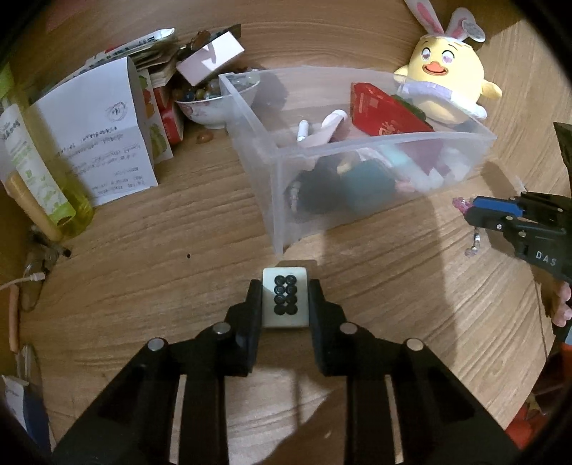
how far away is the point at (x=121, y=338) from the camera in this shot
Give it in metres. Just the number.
0.106
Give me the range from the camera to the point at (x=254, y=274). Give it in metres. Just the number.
0.138
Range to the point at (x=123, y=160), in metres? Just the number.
0.155
